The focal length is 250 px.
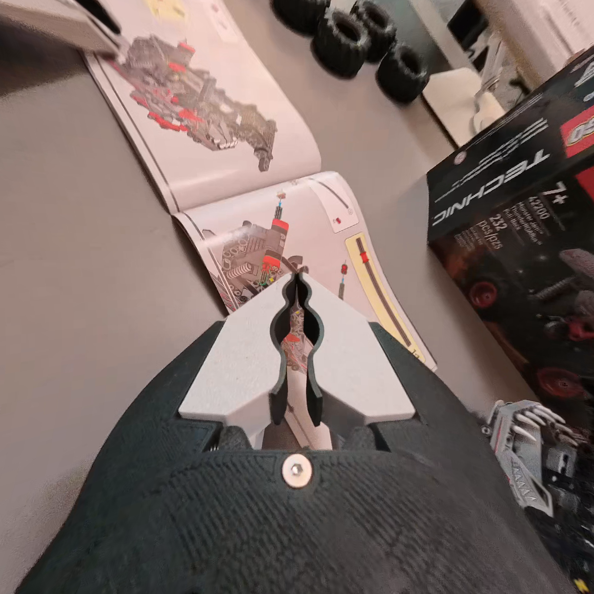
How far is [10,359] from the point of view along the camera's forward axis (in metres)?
0.113

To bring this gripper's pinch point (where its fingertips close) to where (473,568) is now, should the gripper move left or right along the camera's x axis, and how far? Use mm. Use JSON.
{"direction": "right", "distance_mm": 27}

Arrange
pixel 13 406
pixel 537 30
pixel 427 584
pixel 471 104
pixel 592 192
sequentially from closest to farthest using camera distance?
pixel 427 584, pixel 13 406, pixel 592 192, pixel 537 30, pixel 471 104

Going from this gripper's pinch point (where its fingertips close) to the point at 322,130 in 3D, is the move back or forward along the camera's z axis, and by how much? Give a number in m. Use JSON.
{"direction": "forward", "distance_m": 0.075}

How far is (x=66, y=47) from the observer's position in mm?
160

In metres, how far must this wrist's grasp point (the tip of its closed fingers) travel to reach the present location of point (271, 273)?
0.019

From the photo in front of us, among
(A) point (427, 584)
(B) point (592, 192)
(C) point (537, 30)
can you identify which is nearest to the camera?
(A) point (427, 584)

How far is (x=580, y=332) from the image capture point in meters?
0.186

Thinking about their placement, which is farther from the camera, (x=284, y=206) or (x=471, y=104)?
(x=471, y=104)

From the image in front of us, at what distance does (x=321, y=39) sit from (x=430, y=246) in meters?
0.224

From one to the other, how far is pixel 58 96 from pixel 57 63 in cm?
2.5

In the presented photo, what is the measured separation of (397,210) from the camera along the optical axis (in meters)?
0.237

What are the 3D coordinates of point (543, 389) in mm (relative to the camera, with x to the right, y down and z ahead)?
(228, 86, 231)

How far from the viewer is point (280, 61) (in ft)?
0.755

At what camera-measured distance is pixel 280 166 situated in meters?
0.188

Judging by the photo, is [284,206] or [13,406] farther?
[284,206]

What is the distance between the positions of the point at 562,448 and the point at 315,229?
217 millimetres

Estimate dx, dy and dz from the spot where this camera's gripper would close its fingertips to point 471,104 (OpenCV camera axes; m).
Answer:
(0.241, -0.251, 0.191)

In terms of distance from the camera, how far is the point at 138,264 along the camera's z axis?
14.3 centimetres

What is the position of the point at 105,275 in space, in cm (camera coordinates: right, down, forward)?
(-10.4, -1.2, 13.5)

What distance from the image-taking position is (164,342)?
0.138m

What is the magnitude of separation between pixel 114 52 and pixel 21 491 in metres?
0.251

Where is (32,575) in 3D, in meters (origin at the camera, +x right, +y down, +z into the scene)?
(-0.044, 0.046, 0.041)

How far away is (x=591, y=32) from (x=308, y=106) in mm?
220

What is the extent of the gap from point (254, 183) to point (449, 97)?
32.7 cm

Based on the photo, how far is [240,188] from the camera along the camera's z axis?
0.175 m

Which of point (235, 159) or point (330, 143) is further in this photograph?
point (330, 143)
